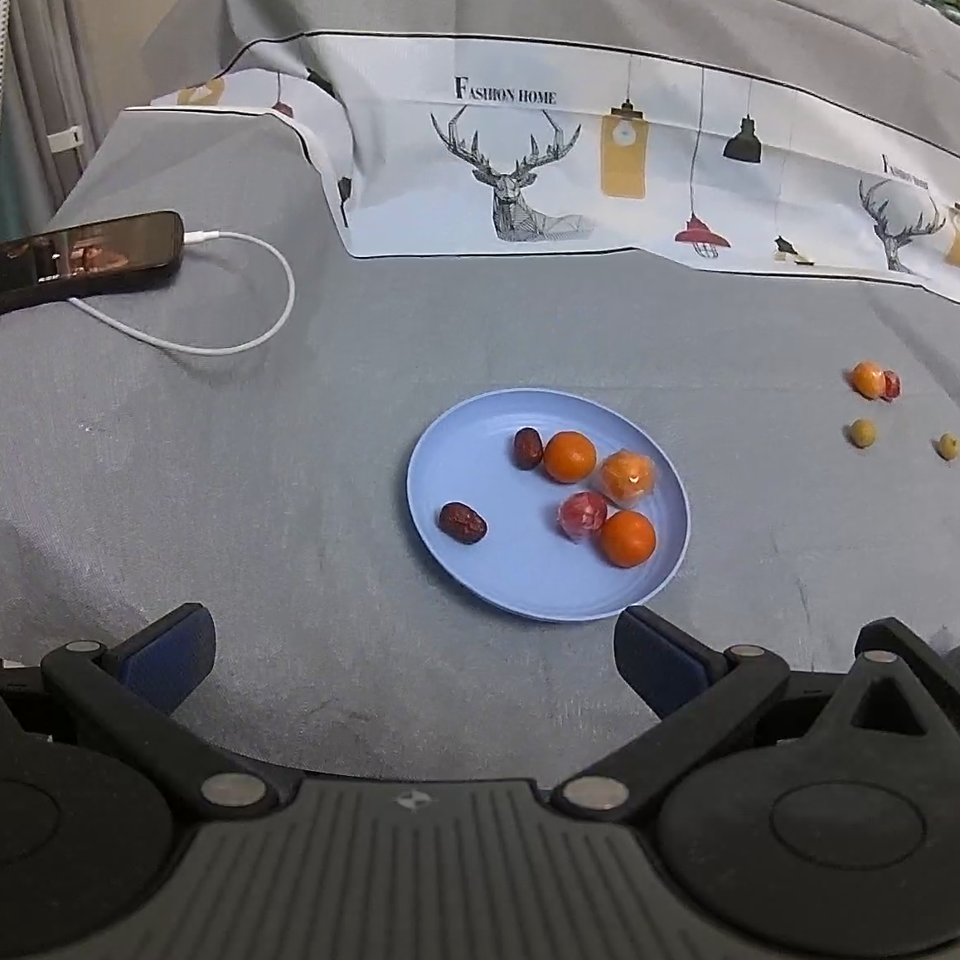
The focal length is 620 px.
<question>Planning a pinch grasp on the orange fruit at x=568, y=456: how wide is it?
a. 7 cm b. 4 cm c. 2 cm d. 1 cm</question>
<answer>b</answer>
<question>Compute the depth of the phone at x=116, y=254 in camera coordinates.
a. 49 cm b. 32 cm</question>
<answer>b</answer>
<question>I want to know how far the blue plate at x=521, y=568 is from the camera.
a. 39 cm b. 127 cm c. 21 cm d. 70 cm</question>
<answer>a</answer>
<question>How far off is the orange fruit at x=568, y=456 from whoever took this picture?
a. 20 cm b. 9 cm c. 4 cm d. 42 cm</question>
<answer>d</answer>
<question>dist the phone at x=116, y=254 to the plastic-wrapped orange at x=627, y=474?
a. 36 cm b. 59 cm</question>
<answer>a</answer>
